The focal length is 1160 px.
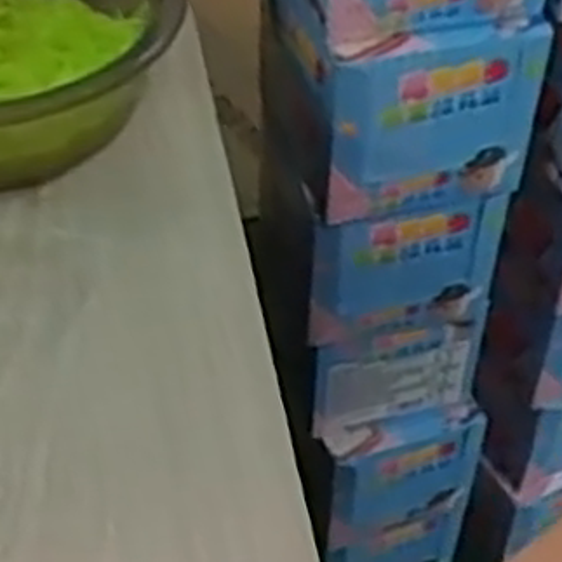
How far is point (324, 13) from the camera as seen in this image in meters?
0.715

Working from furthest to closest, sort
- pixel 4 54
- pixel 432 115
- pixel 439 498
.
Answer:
pixel 439 498, pixel 432 115, pixel 4 54

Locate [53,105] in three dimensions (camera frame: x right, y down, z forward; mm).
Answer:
(-113, -87, 574)

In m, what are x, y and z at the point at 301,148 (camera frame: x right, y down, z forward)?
(0.014, -0.092, 0.811)

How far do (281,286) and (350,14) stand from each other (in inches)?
13.78

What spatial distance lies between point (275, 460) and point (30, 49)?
329 millimetres

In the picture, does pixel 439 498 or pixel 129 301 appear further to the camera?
pixel 439 498

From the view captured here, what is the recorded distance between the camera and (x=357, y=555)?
44.55 inches

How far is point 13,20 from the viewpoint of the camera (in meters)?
0.711

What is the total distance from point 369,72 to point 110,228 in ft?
0.719

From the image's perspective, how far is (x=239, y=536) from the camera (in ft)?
1.522

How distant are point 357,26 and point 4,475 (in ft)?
1.199

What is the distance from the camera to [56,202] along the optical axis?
2.014 ft

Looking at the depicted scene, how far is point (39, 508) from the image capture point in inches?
19.09

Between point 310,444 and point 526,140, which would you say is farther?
point 310,444

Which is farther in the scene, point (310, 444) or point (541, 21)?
point (310, 444)

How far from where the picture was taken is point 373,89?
73.4cm

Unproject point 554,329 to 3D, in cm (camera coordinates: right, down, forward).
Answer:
(22.7, 4.1, 97.0)

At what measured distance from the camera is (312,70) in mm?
744

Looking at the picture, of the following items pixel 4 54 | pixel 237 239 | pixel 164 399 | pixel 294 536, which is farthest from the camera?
pixel 4 54

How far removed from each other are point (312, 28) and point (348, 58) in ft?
0.102

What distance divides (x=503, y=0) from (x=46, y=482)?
42.9cm

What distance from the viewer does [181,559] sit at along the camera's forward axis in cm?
46.1
